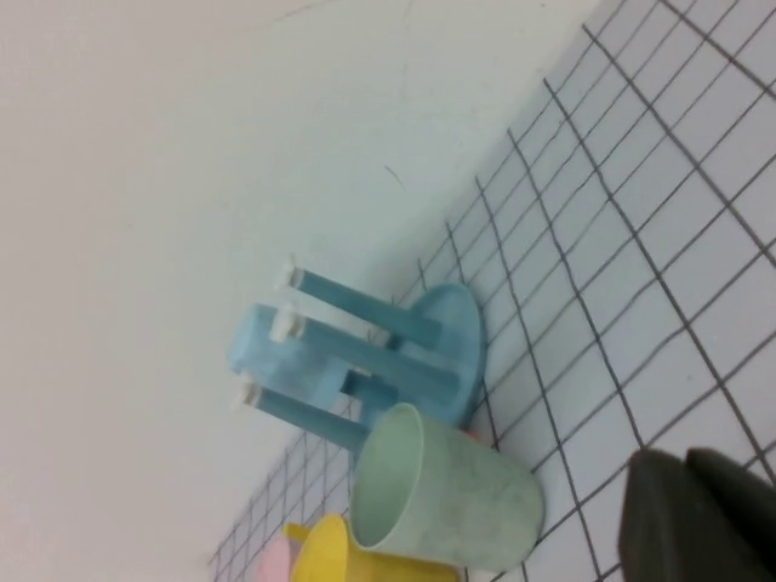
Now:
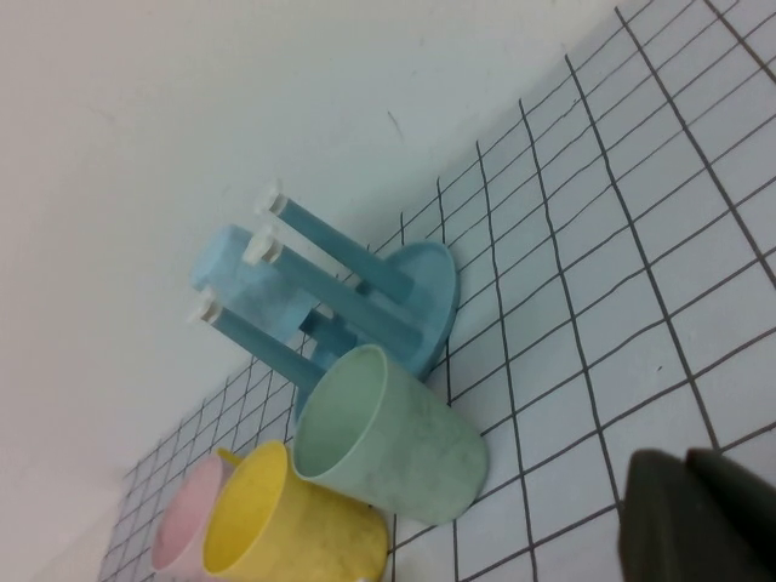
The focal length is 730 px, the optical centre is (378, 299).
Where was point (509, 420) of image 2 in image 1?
[556, 452]
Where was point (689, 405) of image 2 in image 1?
[724, 411]
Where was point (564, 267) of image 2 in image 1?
[579, 288]
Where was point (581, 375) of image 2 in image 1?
[616, 396]
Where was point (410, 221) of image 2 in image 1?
[428, 264]
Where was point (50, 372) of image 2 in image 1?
[118, 476]
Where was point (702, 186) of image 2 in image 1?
[695, 187]
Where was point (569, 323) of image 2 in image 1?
[594, 344]
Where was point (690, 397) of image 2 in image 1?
[723, 402]
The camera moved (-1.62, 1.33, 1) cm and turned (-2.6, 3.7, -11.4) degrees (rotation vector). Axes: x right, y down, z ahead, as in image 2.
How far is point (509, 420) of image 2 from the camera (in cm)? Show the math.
Match in image 1: (556, 452)
Lens distortion: small
With the camera's turn undone = (556, 452) rotated by (2.6, -3.7, 11.4) degrees = (476, 443)
Shift in x = 476 - 509 = -33 px
Pixels from centre = 476 - 378 = 98 px
Depth = (focal length · move right - pixels from centre · move ahead) / shift = (730 · (-1.62) - 98 · 1) / (-33) = (-1182.6 - 98) / (-33) = -1280.6 / (-33) = 38.8 cm
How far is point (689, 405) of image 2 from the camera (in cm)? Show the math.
Match in image 1: (724, 411)
Lens distortion: small
With the camera's turn undone = (724, 411) rotated by (2.6, -3.7, 11.4) degrees = (641, 434)
Shift in x = 641 - 689 = -48 px
Pixels from centre = 641 - 378 = 263 px
Depth = (focal length · move right - pixels from centre · move ahead) / shift = (730 · (-1.62) - 263 · 1) / (-48) = (-1182.6 - 263) / (-48) = -1445.6 / (-48) = 30.1 cm
